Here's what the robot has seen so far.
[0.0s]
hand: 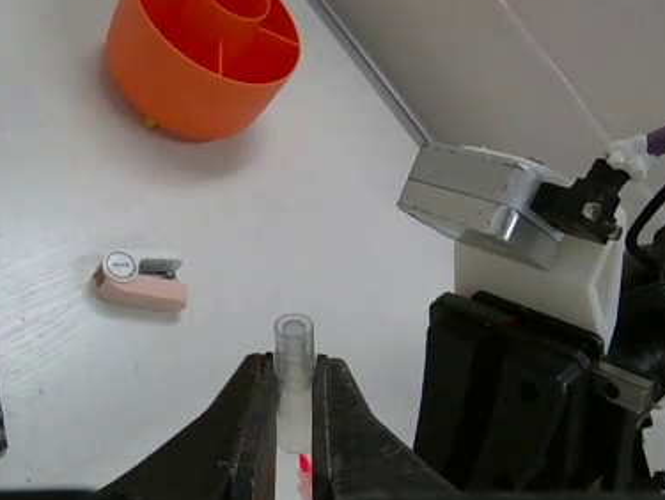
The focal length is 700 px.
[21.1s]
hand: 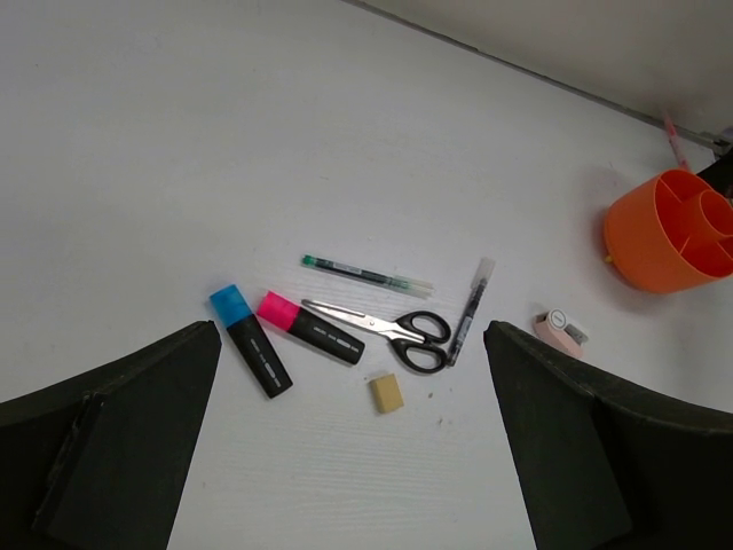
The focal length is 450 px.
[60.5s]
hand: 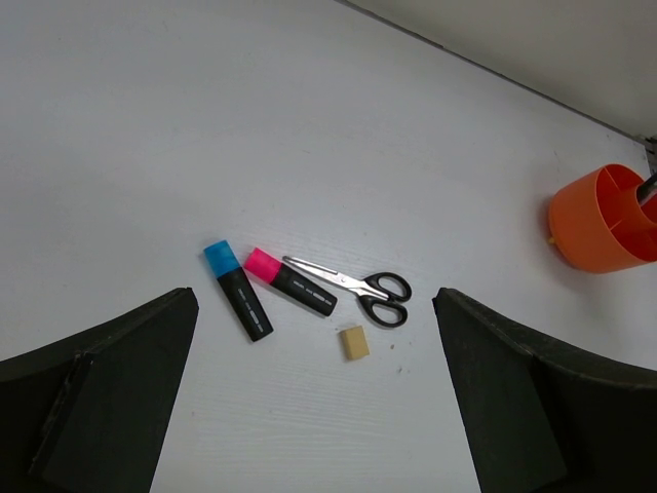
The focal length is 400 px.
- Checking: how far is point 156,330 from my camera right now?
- 11.6cm
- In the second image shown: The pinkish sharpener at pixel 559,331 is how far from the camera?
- 50.0cm
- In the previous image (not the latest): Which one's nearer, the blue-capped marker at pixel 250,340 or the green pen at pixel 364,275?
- the blue-capped marker
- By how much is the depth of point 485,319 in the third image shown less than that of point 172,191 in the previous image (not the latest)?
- 30.9cm
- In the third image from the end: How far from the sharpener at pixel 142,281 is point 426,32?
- 50.5cm
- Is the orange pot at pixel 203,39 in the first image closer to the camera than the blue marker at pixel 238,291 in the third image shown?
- no
